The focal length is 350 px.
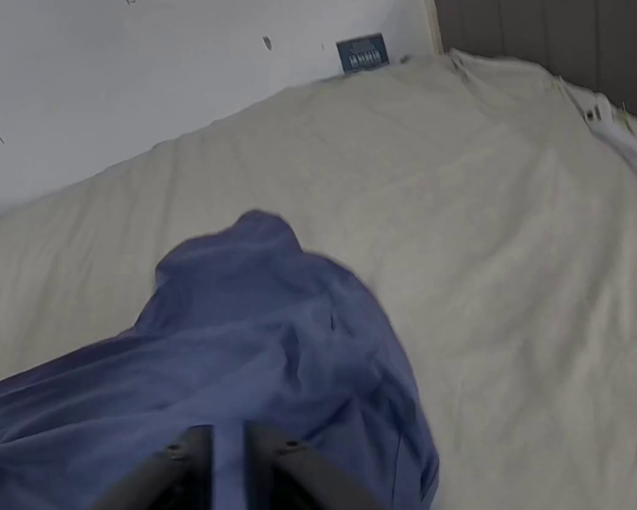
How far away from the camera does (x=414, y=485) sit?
181 mm

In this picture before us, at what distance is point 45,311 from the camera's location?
38.1 cm

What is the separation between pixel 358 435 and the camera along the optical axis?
0.676 ft

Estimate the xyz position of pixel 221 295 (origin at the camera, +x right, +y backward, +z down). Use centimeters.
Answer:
(-9.2, -32.3, 3.8)

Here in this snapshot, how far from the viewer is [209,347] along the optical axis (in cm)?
27.2

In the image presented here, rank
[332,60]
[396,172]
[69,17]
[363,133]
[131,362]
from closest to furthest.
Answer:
[131,362] → [396,172] → [363,133] → [69,17] → [332,60]

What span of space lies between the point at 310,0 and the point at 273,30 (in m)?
0.162

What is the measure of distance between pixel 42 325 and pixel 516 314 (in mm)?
556

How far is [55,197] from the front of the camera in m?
0.816

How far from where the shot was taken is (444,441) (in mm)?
215

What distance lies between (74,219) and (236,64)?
69.6cm

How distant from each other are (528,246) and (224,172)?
0.500 m

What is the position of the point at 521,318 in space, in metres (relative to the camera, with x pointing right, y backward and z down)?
(0.182, -0.277, 0.051)

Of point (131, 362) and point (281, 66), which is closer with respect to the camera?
point (131, 362)

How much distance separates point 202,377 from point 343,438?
0.121m

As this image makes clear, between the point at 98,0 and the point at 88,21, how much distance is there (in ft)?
0.238

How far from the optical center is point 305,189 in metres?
0.495

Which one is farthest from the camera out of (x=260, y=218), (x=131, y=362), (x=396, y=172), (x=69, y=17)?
(x=69, y=17)

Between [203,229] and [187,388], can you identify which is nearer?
[187,388]

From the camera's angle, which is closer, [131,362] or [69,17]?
[131,362]

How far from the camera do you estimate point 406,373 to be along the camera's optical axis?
0.243 metres

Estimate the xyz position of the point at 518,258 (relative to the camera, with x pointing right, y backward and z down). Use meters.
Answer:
(0.207, -0.328, 0.001)

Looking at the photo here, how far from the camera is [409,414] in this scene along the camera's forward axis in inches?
8.39
